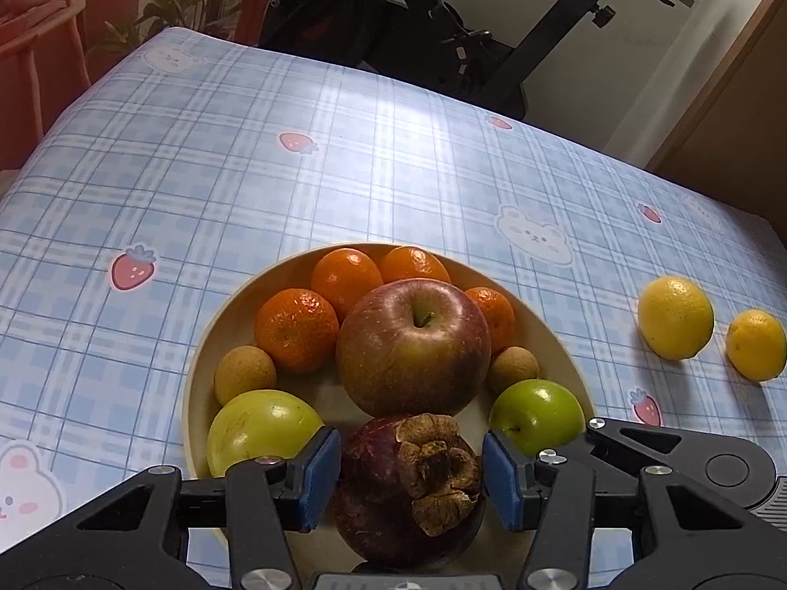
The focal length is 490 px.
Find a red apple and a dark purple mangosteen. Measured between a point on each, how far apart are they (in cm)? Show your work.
Red apple: at (412, 348), depth ~ 18.0 cm
Dark purple mangosteen: at (409, 494), depth ~ 13.7 cm
Difference in the image plane ~ 4.1 cm
Depth difference = 18.0 - 13.7 = 4.3 cm
Straight-line distance = sqrt(difference in the image plane**2 + depth difference**2) = sqrt(4.1**2 + 4.3**2) = 5.9 cm
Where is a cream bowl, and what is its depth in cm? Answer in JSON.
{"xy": [197, 390], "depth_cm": 18.0}
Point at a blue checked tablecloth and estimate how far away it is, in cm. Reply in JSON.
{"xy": [158, 175], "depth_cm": 27.0}
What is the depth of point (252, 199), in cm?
28.4
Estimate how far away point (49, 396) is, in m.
0.18
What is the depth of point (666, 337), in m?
0.30
